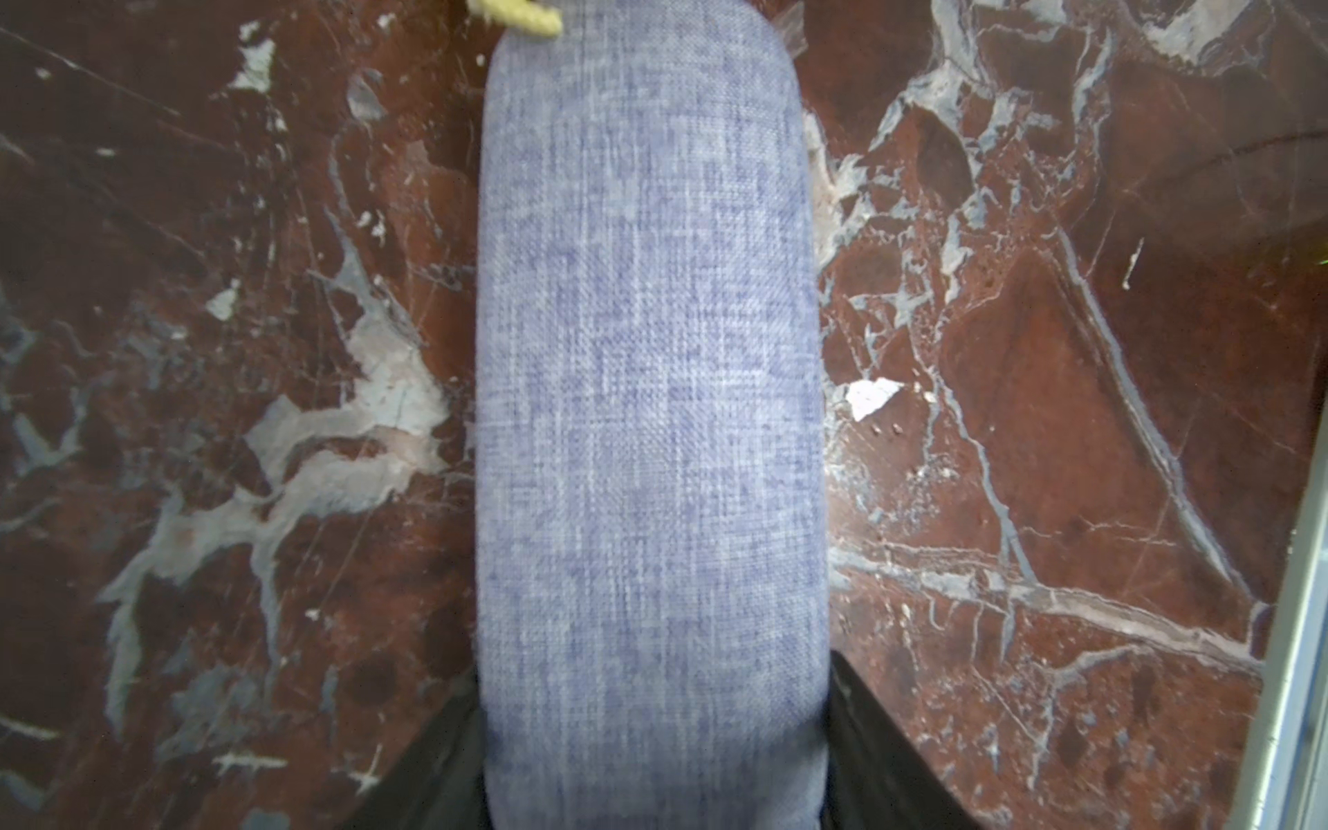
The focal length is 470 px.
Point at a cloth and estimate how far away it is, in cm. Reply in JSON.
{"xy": [652, 638], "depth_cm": 7.3}
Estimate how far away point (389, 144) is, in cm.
10.6
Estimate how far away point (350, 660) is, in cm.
9.6
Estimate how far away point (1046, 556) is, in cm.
12.9
